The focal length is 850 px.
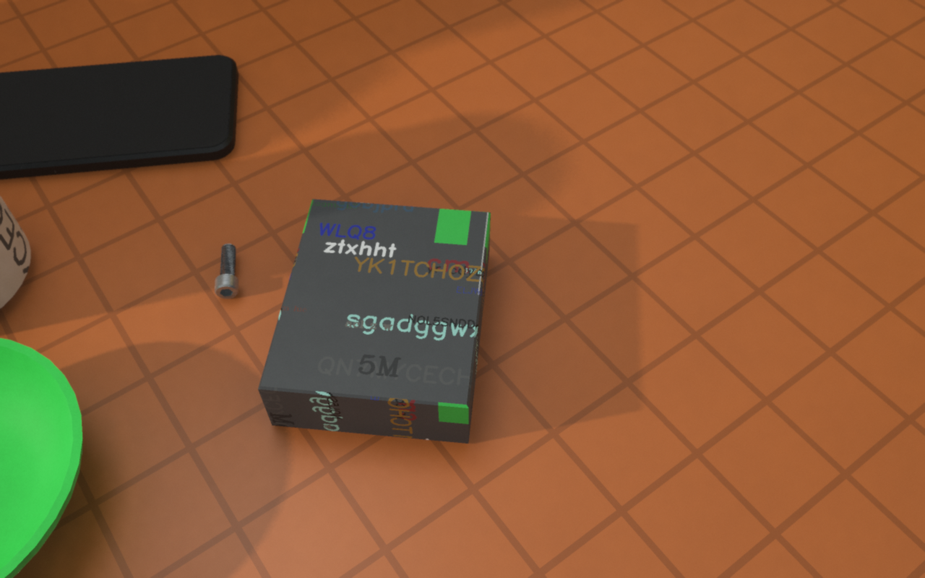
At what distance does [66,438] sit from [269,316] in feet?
0.282

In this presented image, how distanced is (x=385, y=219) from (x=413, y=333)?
5.5 centimetres

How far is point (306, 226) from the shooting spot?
12.90 inches

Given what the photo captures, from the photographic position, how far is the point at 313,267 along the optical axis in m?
0.316

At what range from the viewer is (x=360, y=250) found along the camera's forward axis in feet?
1.051

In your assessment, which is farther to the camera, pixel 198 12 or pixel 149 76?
pixel 198 12

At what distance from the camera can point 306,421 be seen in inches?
11.84

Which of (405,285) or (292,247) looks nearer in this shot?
(405,285)

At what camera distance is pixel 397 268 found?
31.5cm

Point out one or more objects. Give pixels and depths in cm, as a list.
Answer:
- box [381,322]: 30.1 cm

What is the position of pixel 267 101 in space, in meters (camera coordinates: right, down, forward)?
(-0.095, -0.092, 0.413)

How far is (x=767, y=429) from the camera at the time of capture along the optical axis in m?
0.305

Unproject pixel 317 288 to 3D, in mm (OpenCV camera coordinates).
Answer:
(-53, 0, 310)

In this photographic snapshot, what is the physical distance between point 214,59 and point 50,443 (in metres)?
0.211

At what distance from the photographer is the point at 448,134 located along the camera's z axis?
39.8 centimetres

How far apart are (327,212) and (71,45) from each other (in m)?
0.208

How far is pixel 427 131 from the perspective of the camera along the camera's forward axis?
1.311 ft

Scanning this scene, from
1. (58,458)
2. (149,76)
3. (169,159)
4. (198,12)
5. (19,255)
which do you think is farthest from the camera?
(198,12)
